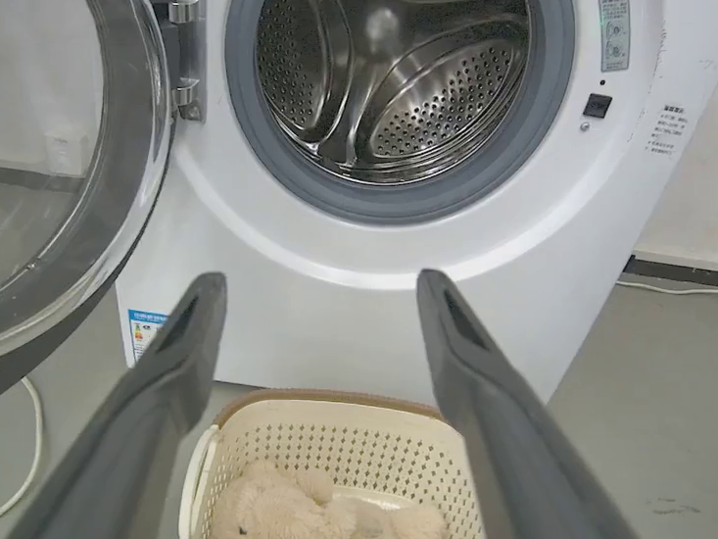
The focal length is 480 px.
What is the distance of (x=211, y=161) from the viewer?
1.716 ft

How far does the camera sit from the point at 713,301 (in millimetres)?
1159

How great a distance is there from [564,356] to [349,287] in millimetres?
301

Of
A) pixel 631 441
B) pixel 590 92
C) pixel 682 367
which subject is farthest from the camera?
pixel 682 367

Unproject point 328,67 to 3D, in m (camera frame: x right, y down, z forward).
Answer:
(-0.046, -0.296, 0.691)

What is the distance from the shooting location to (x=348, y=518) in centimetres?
44.5

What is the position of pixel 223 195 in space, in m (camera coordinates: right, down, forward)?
(-0.158, -0.085, 0.545)

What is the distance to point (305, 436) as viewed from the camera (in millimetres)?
565

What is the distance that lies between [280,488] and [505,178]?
40.0 cm

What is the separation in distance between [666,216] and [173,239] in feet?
3.58

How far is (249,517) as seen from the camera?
45.4 centimetres

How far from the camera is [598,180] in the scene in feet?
1.69

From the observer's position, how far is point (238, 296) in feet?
1.97

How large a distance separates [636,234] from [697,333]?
67.6cm

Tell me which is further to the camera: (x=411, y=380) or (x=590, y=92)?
(x=411, y=380)

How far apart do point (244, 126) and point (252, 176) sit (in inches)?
2.26

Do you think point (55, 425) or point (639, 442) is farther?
point (639, 442)

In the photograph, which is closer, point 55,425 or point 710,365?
point 55,425

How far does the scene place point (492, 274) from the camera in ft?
1.88

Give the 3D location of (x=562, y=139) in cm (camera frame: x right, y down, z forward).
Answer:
(21.0, -13.5, 50.4)

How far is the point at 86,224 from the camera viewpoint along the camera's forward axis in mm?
364

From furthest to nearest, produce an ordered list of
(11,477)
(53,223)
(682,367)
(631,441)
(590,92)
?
(682,367), (631,441), (11,477), (590,92), (53,223)

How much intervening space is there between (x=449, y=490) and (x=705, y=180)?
3.147 ft
